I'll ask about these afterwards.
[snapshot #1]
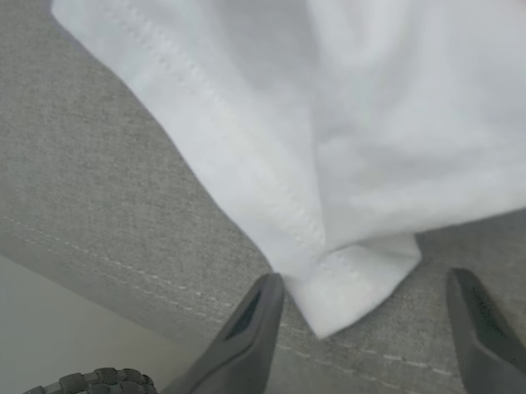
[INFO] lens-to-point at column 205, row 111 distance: 116 millimeters
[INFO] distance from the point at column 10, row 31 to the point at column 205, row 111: 131 millimeters
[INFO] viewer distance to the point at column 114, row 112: 157 millimeters
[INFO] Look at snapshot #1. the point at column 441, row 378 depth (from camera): 85 millimeters
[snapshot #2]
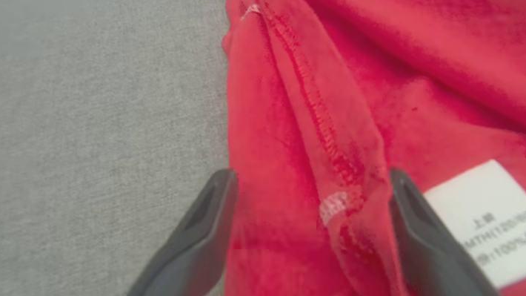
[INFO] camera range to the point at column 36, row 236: 139 millimeters
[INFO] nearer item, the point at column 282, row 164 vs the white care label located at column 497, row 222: the white care label located at column 497, row 222
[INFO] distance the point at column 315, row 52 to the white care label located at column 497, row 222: 85 millimeters
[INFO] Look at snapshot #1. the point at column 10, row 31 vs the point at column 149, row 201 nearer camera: the point at column 149, row 201
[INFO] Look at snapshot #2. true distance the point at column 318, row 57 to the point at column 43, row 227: 117 millimeters
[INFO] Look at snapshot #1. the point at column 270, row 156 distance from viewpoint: 106 millimeters
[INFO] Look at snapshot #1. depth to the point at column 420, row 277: 88 millimeters
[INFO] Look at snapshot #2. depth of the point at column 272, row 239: 112 millimeters
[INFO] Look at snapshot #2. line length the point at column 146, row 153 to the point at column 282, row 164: 59 millimeters
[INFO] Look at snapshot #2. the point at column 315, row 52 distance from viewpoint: 135 millimeters
